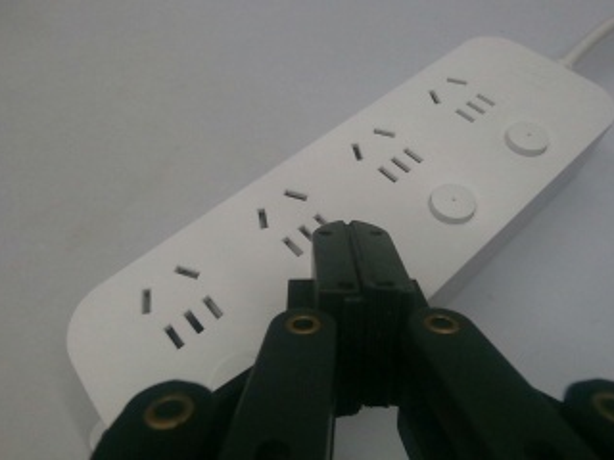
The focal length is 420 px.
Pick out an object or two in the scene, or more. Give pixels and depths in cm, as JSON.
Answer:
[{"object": "strip", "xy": [329, 173], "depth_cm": 14.2}, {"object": "button", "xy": [453, 204], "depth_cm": 13.3}]

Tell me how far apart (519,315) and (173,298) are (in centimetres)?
11.7

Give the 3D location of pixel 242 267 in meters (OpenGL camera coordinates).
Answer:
(-0.019, -0.011, -0.123)

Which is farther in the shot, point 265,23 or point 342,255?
point 265,23

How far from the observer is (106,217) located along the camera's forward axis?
0.554 ft

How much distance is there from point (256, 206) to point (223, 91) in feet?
0.328

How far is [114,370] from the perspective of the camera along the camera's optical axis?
107 mm

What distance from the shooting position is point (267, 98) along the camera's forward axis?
20.6 cm

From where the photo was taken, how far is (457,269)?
0.123m

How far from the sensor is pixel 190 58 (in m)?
0.222

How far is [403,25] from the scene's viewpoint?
238 mm

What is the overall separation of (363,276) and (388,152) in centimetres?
7.9

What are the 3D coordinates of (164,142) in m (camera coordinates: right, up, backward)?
(-0.066, 0.040, -0.190)

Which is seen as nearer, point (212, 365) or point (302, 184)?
point (212, 365)

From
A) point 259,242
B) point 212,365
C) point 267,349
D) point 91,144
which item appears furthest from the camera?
point 91,144

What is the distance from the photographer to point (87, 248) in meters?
0.161

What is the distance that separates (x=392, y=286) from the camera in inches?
2.95

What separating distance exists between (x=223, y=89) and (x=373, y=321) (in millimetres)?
169
